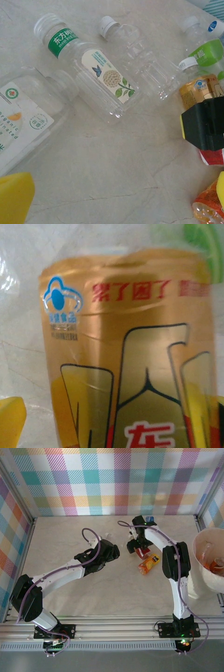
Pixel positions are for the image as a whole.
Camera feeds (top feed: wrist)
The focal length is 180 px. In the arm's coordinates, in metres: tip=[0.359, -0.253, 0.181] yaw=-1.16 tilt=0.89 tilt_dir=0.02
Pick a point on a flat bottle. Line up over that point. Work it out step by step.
Flat bottle: at (9, 121)
Going straight down, the gripper lands at: (71, 180)
Offset right in the image ≈ -0.072 m
Offset up in the image ≈ 0.054 m
Image right, in the arm's axes = (cos(yaw), sin(yaw)) = (cos(-1.16), sin(-1.16)) = (0.399, -0.917)
Image up, in the arm's axes = (-sin(yaw), cos(yaw)) = (0.917, 0.399)
Move = offset right × image right + offset up × image up = -0.072 × (0.399, -0.917) + 0.054 × (0.917, 0.399) = (0.021, 0.088) m
Target = tip + move = (0.359, -0.253) + (0.021, 0.088) = (0.380, -0.165) m
Length of the move = √(0.021² + 0.088²) = 0.090 m
Lined up to begin with (within 0.02 m)? 0.090 ≥ 0.02, so no
